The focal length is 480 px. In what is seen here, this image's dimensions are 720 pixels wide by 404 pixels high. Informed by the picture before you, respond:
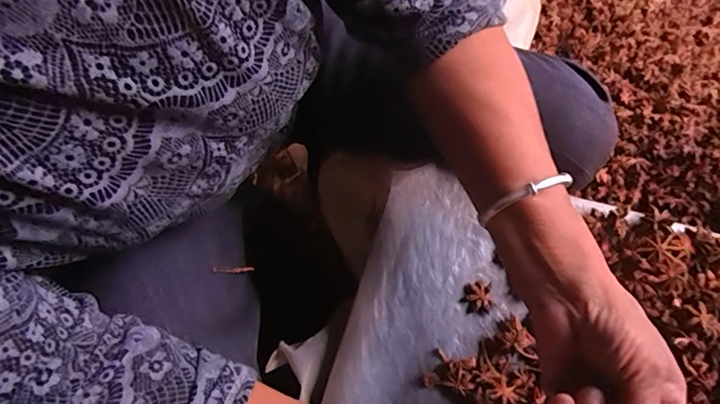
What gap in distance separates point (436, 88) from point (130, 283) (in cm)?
28.9

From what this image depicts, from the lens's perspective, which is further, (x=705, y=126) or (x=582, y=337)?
(x=705, y=126)

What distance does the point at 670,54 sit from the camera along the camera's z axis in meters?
0.799

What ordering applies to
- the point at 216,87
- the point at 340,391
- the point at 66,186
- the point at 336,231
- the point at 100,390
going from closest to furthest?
the point at 66,186
the point at 216,87
the point at 100,390
the point at 340,391
the point at 336,231

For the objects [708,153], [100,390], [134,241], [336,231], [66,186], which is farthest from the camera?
[708,153]

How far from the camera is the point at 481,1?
1.049 feet

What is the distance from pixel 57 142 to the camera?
21.6 centimetres

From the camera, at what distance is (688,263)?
420mm

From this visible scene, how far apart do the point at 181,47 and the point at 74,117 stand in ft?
0.187

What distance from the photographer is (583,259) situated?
1.003ft

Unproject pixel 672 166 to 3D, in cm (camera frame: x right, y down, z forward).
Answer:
(44.0, -5.0, 67.7)

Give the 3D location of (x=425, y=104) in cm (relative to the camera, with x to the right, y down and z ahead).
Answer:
(4.9, -7.4, 36.4)

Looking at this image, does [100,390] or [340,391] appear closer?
[100,390]

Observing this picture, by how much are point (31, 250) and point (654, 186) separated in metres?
0.739

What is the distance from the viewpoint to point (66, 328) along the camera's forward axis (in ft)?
0.951

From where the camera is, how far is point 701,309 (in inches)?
15.46

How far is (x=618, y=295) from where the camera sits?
294 millimetres

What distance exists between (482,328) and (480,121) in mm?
194

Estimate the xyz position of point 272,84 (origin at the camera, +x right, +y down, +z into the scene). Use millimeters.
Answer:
(-53, -70, 290)

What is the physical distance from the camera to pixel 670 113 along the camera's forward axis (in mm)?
728

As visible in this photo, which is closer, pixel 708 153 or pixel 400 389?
pixel 400 389

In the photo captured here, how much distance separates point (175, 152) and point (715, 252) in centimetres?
44.6

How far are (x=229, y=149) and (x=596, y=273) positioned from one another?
0.803ft
